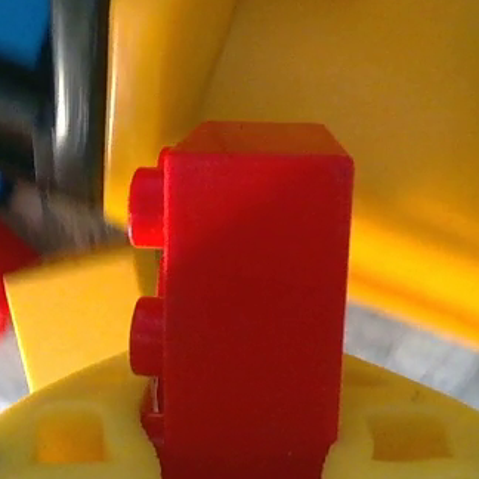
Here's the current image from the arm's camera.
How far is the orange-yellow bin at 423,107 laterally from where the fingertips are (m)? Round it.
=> right: 0.05 m
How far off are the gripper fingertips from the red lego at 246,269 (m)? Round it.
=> approx. 0.04 m
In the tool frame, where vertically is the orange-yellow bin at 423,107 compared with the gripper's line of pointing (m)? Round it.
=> up: 0.02 m
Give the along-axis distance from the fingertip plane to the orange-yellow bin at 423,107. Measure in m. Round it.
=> approx. 0.08 m
